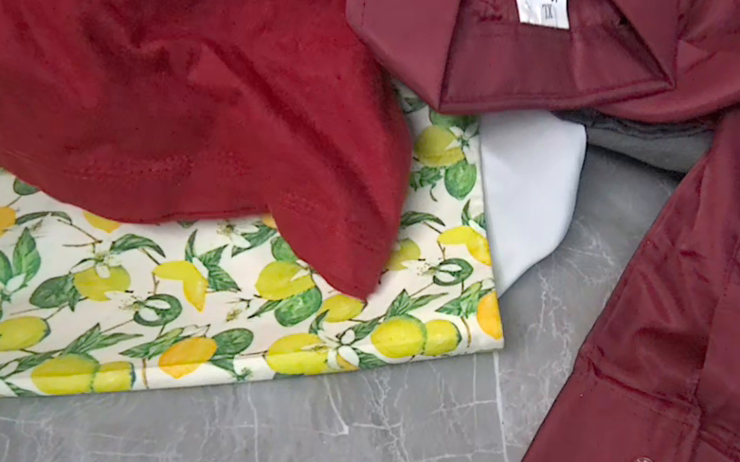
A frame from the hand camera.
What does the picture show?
Several pieces of fabric and clothing, including a lemon-print cloth, a red cloth and a shiny maroon garment, lie on a grey marbled surface.
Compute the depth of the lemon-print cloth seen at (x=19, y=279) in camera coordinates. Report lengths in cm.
32.3
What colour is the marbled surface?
Grey with white veins
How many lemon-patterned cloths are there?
Just one
